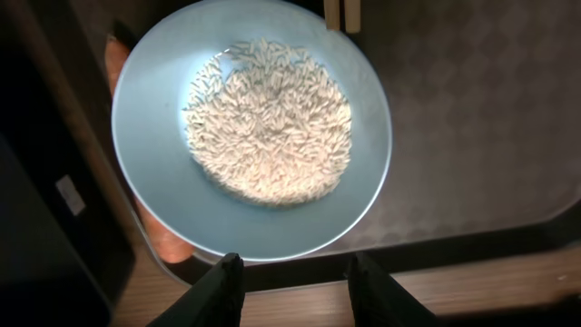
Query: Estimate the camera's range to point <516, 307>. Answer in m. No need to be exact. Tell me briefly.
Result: In camera coordinates, point <516, 307> has a depth of 0.23 meters.
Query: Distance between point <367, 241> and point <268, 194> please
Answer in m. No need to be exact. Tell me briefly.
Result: The distance of point <367, 241> from point <268, 194> is about 0.08 meters.
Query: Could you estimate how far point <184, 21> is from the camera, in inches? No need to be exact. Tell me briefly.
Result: The distance between the lens and point <184, 21> is 4 inches.
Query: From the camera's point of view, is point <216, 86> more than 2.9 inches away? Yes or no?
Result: Yes.
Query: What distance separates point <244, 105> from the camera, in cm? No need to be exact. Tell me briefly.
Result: The depth of point <244, 105> is 16 centimeters.
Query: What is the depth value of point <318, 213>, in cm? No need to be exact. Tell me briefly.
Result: Point <318, 213> appears at a camera distance of 16 centimeters.
